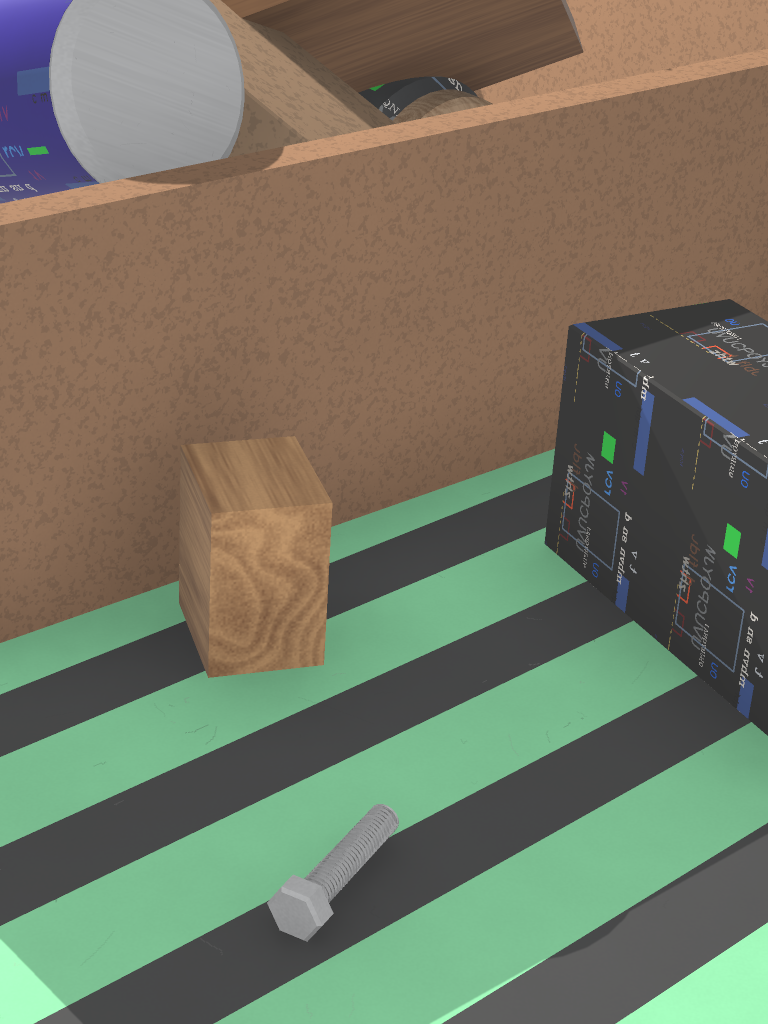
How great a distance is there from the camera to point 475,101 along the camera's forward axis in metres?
0.76

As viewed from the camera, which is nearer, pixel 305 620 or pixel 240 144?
pixel 305 620

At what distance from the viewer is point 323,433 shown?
59.6 cm

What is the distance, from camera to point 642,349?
56.3cm

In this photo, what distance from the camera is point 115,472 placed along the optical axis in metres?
0.55

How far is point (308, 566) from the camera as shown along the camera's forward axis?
1.735ft

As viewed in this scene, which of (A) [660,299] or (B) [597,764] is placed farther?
(A) [660,299]

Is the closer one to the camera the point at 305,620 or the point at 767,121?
the point at 305,620

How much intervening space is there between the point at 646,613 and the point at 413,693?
7.7cm

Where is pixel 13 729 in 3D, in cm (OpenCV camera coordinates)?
(-9.5, 5.6, 51.0)

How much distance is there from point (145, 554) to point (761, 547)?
0.17 m

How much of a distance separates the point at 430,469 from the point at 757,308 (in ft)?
0.51

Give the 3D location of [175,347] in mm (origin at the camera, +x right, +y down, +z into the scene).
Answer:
(-57, -45, 544)

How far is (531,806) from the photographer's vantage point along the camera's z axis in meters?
0.49

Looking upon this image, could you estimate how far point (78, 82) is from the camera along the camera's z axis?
54.8cm

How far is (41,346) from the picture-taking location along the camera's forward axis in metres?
0.52
